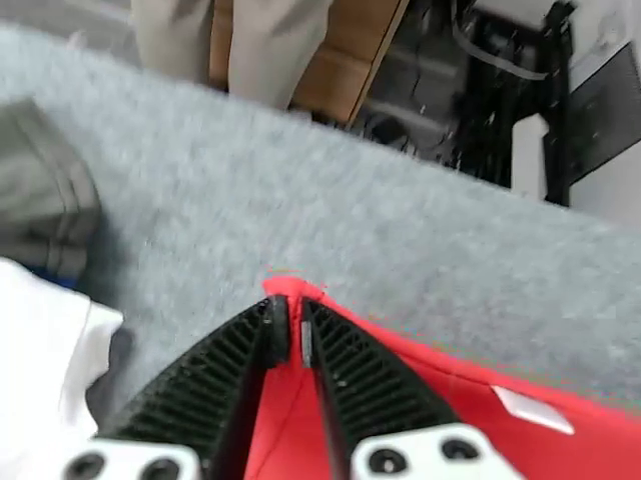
camera to the spot at pixel (114,363) distance pls

It's 10.2 in away.

camera to the spot at pixel (356,227) distance pls

It's 12.2 in away.

camera to the spot at pixel (498,248) distance pls

It's 12.4 in away.

camera to the spot at pixel (283,174) distance pls

It's 12.6 in away.

